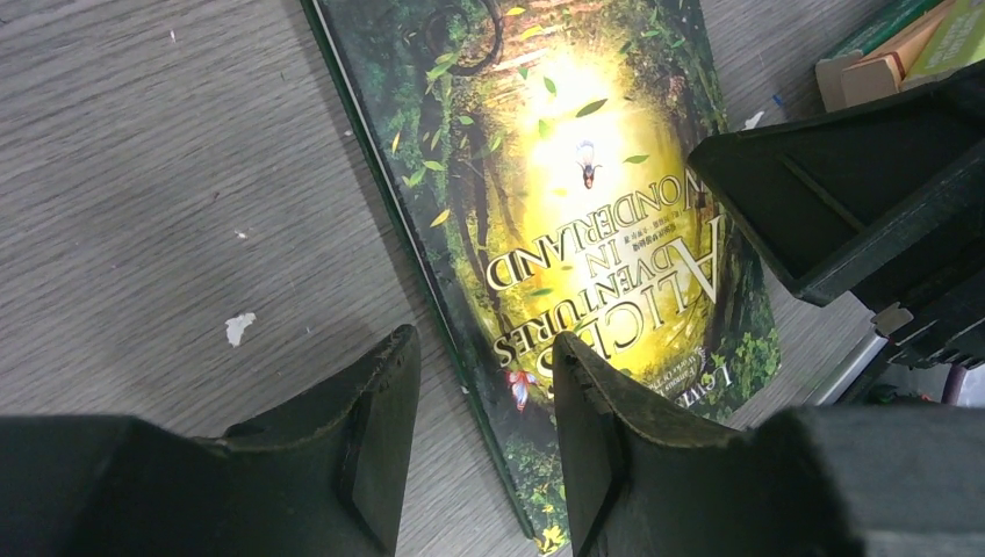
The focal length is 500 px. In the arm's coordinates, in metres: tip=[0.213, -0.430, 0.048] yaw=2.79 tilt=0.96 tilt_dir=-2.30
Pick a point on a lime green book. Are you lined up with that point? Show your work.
Lime green book: at (955, 46)
Spot straight below the gripper: (462, 336)
Offset right in the image ≈ 0.204 m
Offset up in the image ≈ 0.117 m
Image right, in the arm's axes = (cos(yaw), sin(yaw)) = (cos(2.79), sin(2.79)) = (-0.939, 0.344)
Image up, in the arm's axes = (-sin(yaw), cos(yaw)) = (-0.344, -0.939)
Move = offset right * image right + offset up * image up = 0.204 * (-0.939, 0.344) + 0.117 * (-0.344, -0.939) = (-0.232, -0.040) m
Goal = tip + move = (0.213, -0.430) + (-0.232, -0.040) = (-0.019, -0.470) m
Distance to move = sqrt((-0.232)^2 + (-0.040)^2) = 0.235 m
Lined up (within 0.02 m)? 0.235 >= 0.02, so no
